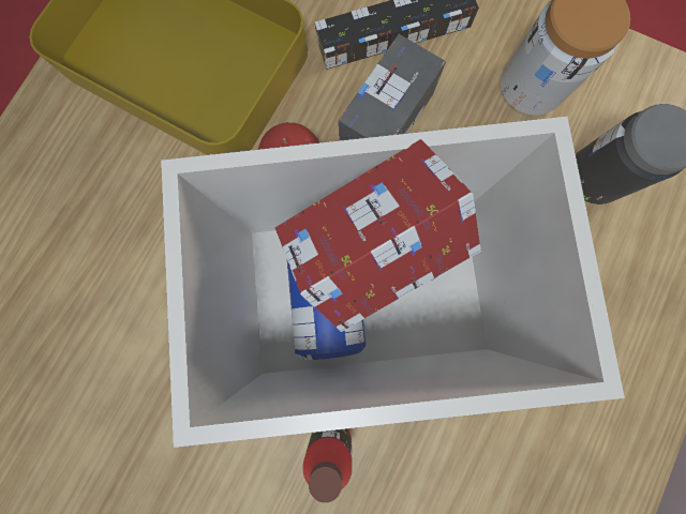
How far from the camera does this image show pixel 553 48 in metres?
0.405

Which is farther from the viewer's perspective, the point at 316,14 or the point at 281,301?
the point at 316,14

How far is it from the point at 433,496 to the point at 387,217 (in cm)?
37.3

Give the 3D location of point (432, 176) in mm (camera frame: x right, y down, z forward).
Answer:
(60, -55, 257)

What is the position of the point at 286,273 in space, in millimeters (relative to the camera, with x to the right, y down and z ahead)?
(-72, 21, 485)

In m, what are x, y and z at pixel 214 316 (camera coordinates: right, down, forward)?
(-0.109, 0.051, 0.323)

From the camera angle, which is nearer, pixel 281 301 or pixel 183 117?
pixel 281 301

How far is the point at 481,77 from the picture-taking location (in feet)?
1.711

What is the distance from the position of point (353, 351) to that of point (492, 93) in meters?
0.393

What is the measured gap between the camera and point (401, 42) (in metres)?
0.451

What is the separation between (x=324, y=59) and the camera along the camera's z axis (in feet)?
1.691

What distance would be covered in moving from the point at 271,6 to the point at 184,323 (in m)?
0.449

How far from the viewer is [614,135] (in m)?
0.408

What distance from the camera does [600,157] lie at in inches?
16.86

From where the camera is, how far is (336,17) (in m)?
0.498

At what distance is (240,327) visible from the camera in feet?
1.298

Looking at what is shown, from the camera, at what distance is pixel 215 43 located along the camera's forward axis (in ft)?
1.741

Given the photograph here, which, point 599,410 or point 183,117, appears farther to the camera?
point 183,117

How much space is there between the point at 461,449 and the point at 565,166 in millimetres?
347

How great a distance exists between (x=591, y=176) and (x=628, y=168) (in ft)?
0.169

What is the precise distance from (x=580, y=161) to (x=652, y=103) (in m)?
0.161
